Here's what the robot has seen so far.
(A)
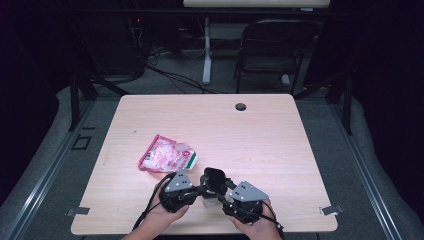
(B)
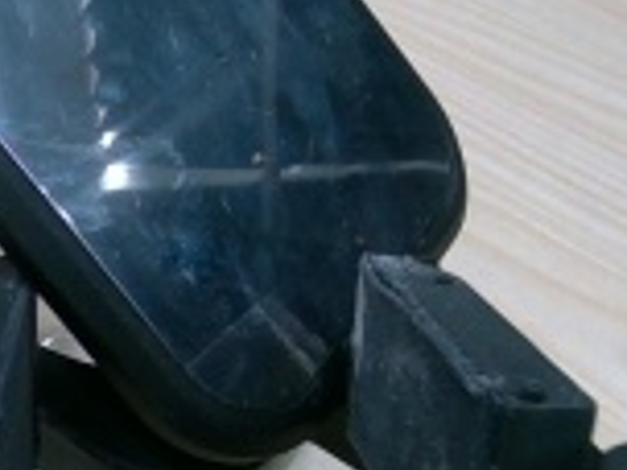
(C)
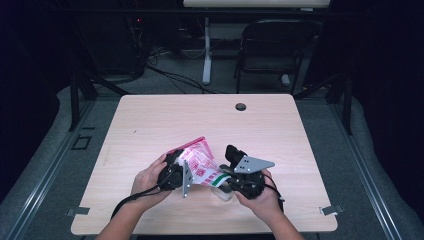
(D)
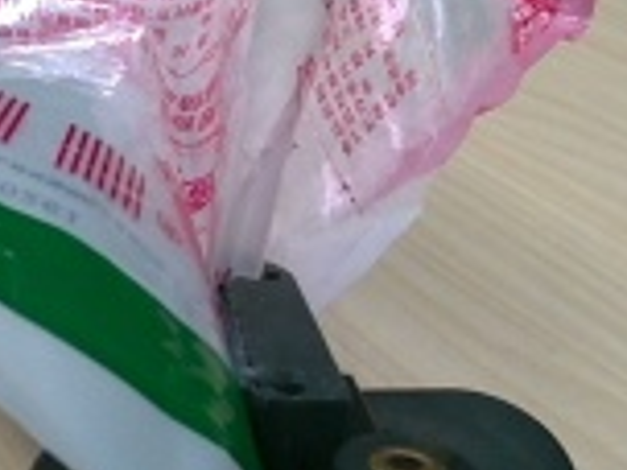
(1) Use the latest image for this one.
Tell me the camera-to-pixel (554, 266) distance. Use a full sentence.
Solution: Looking through the camera, pixel (554, 266) is about 308 millimetres away.
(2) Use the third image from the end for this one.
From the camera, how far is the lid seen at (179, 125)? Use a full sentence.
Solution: The z-distance from the camera to the lid seen at (179, 125) is 116 millimetres.
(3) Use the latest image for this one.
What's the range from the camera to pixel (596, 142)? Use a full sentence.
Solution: Pixel (596, 142) appears at a camera distance of 357 millimetres.
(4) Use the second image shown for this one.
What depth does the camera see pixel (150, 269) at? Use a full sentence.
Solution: Relative to the camera, pixel (150, 269) sits at a depth of 108 millimetres.
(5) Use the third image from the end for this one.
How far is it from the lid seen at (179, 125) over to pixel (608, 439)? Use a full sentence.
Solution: Measured point to point, the lid seen at (179, 125) and pixel (608, 439) are 163 millimetres apart.
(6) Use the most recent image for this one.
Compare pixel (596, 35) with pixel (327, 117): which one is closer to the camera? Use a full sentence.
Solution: For pixel (596, 35) versus pixel (327, 117), closer to the camera is pixel (327, 117).
